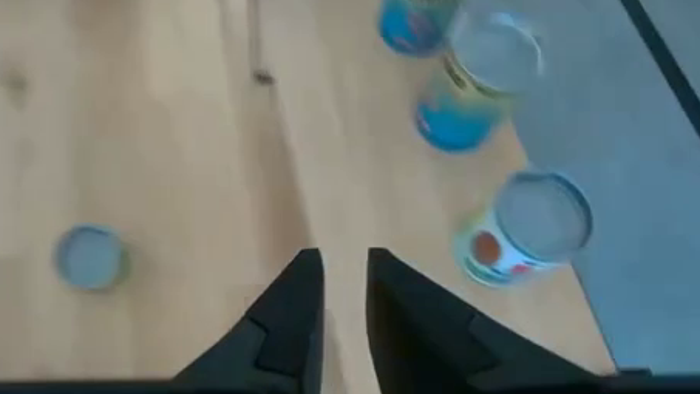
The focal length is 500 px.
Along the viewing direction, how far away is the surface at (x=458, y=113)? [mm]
~390mm.
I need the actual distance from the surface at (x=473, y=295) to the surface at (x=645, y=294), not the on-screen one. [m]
~1.332m.
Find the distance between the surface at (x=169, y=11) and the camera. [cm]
~62.3cm.
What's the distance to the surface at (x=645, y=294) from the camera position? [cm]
~149.5cm.
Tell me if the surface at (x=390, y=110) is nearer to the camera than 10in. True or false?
False.
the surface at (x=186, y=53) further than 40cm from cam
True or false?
True.
